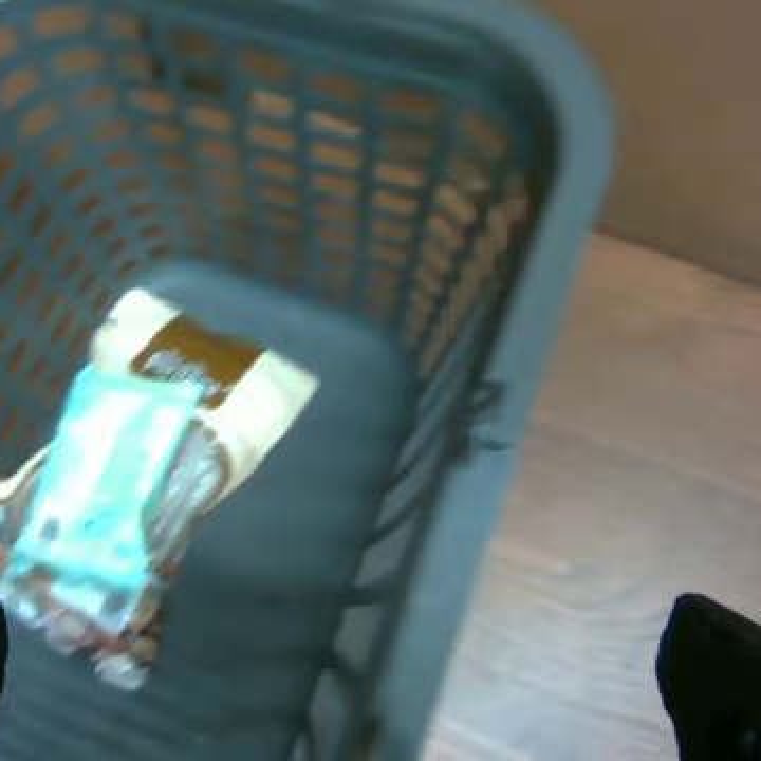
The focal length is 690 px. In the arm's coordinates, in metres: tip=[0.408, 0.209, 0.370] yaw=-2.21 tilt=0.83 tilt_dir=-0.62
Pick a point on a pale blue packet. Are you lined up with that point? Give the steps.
Pale blue packet: at (125, 419)
Going straight down, the gripper lands at: (333, 646)
Gap right in the image ≈ -0.125 m
Gap up in the image ≈ 0.129 m
Image right, in the arm's axes = (cos(yaw), sin(yaw)) = (cos(-2.21), sin(-2.21)) = (-0.597, -0.803)
Image up, in the arm's axes = (-sin(yaw), cos(yaw)) = (0.803, -0.597)
Move = gap right · image right + gap up · image up = -0.125 · (-0.597, -0.803) + 0.129 · (0.803, -0.597) = (0.178, 0.023) m
Goal = tip + move = (0.408, 0.209) + (0.178, 0.023) = (0.586, 0.232) m
Length of the move = √(0.178² + 0.023²) = 0.179 m
Lined up (within 0.02 m)? 0.179 ≥ 0.02, so no
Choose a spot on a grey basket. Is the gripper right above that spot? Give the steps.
Grey basket: at (318, 165)
Going straight down, the gripper lands at: (333, 646)
Gap right in the image ≈ -0.006 m
Gap up in the image ≈ 0.233 m
Image right, in the arm's axes = (cos(yaw), sin(yaw)) = (cos(-2.21), sin(-2.21)) = (-0.597, -0.803)
Image up, in the arm's axes = (-sin(yaw), cos(yaw)) = (0.803, -0.597)
Move = gap right · image right + gap up · image up = -0.006 · (-0.597, -0.803) + 0.233 · (0.803, -0.597) = (0.191, -0.134) m
Goal = tip + move = (0.408, 0.209) + (0.191, -0.134) = (0.599, 0.075) m
Length of the move = √(0.191² + (-0.134)²) = 0.233 m
Lined up (within 0.02 m)? 0.233 ≥ 0.02, so no
